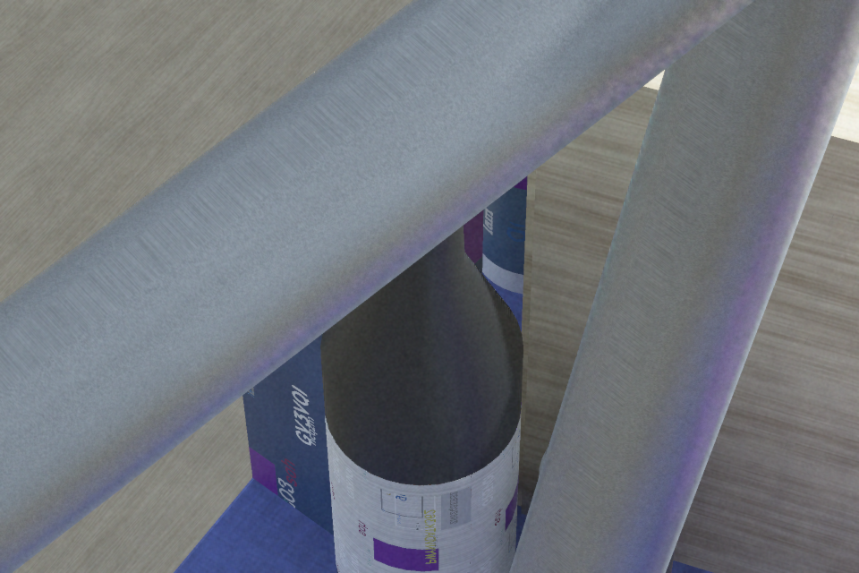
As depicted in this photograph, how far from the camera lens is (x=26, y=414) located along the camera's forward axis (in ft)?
1.584

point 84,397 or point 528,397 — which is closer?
point 84,397

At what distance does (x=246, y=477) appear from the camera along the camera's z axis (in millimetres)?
2052

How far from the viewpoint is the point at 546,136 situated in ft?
1.732

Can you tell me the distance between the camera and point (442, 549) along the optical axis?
36.37 inches

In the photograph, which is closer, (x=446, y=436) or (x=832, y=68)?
(x=832, y=68)

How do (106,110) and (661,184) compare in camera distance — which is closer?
(661,184)

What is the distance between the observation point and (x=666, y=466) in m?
0.702

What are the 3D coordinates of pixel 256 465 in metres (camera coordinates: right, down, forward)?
(-0.077, 0.080, 1.054)

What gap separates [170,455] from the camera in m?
2.067

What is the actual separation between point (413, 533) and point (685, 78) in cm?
33.9

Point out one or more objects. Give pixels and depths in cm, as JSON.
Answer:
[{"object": "bottle", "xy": [425, 422], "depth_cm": 85.6}]

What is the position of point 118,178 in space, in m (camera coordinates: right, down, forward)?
(-0.299, -0.104, 2.262)

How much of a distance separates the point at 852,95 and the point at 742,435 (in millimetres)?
189

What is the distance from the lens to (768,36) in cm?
59.4

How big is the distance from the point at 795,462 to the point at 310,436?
0.666 feet

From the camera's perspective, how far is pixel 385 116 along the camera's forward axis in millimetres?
510

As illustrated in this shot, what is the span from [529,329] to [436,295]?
121 mm
